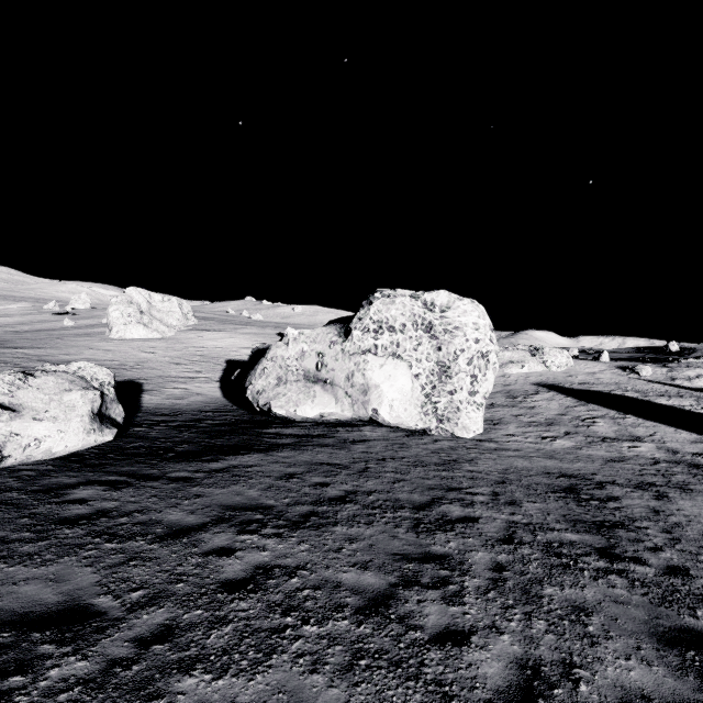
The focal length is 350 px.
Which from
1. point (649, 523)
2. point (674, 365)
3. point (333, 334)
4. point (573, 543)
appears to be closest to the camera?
point (573, 543)

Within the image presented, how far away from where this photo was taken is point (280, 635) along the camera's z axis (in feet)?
15.4

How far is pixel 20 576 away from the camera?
5.31 metres

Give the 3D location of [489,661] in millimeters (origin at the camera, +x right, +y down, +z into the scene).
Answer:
(1803, 4059, 4598)

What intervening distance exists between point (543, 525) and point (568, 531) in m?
0.55

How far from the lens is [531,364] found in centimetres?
3709

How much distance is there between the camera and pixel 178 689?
3820mm

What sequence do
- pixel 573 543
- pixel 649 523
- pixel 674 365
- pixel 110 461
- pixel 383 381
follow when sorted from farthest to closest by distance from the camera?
pixel 674 365
pixel 383 381
pixel 110 461
pixel 649 523
pixel 573 543

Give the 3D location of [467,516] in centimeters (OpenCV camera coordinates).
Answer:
(295, 420, 894)

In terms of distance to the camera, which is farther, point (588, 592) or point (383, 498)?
point (383, 498)

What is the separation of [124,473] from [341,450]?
24.1ft

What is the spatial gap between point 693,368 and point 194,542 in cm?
5425

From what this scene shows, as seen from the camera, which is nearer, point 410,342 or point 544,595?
point 544,595

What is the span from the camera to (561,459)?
1495cm

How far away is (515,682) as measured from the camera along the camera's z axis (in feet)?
14.2

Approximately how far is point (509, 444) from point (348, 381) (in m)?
8.29

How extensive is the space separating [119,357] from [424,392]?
36.2 meters

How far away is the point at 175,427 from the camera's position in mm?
16672

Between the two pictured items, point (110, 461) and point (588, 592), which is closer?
point (588, 592)

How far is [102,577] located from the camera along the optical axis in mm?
5473

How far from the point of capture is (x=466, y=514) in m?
9.06

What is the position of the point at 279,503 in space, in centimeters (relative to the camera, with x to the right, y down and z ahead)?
(-180, 380, 879)

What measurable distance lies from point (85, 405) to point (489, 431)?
59.4 ft
